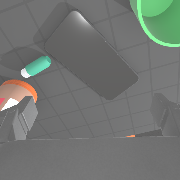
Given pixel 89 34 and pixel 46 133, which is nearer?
pixel 89 34

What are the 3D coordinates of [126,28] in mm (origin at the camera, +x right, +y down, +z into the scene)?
(55, -91, 204)

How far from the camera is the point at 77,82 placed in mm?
258

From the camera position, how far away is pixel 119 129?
0.34 metres

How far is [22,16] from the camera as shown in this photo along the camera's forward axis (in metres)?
0.20

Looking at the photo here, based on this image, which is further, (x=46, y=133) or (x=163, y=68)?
(x=46, y=133)

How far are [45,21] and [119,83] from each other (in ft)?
0.51

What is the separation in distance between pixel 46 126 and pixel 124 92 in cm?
19.7

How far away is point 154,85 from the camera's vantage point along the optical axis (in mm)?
265

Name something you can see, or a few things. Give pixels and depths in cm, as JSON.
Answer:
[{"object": "plug", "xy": [36, 66], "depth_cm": 21.8}]

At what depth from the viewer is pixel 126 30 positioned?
20.6 cm

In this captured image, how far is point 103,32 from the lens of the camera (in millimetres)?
208

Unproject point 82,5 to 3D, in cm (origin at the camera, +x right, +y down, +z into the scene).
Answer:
(-1.0, -11.4, 18.7)

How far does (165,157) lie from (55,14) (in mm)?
206

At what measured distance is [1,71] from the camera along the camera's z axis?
24.3cm

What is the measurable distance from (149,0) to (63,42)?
0.427 ft

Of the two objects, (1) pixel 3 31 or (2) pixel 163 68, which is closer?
(1) pixel 3 31

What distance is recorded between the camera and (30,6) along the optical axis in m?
0.19
